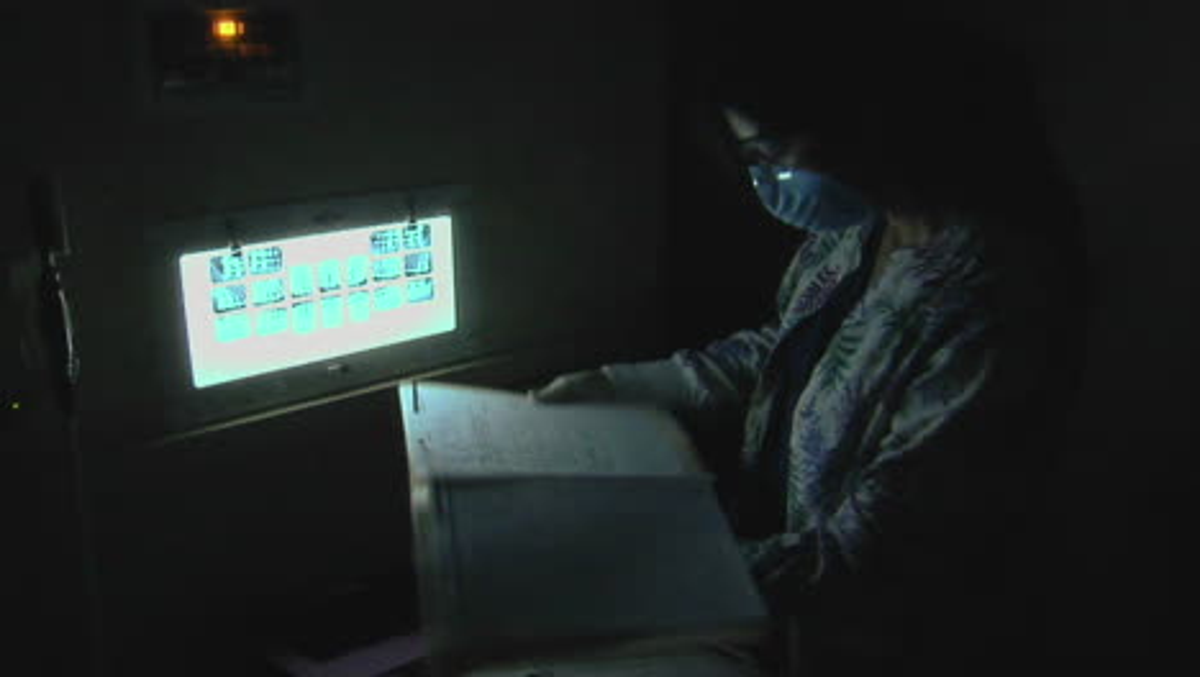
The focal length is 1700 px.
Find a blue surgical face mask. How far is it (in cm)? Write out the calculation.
Location: (808, 198)
Edges: (752, 178), (870, 219)
Size in the image = sqrt((870 - 752)**2 + (219 - 178)**2) = 125 px
Actual size ~ 13.0 cm
Distance = focal length * actual size / size in the image = 1700 * 13.0 / 125 = 176.8 cm
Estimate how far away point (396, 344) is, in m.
2.093
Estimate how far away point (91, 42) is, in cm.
177.2
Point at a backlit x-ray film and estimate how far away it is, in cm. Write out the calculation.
Location: (316, 298)
Edges: (188, 324), (452, 267)
Size in the image = sqrt((452 - 188)**2 + (324 - 267)**2) = 270 px
Actual size ~ 31.8 cm
Distance = focal length * actual size / size in the image = 1700 * 31.8 / 270 = 200.2 cm
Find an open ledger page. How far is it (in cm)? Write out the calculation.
Location: (537, 434)
Edges: (406, 424), (693, 450)
Size in the image = sqrt((693 - 406)**2 + (450 - 424)**2) = 288 px
Actual size ~ 30.3 cm
Distance = focal length * actual size / size in the image = 1700 * 30.3 / 288 = 178.9 cm
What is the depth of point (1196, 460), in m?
2.320
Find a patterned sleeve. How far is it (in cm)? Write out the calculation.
Location: (883, 480)
Edges: (778, 603), (991, 350)
Size in the image = sqrt((991 - 778)**2 + (603 - 350)**2) = 331 px
Actual size ~ 31.1 cm
Distance = focal length * actual size / size in the image = 1700 * 31.1 / 331 = 159.7 cm
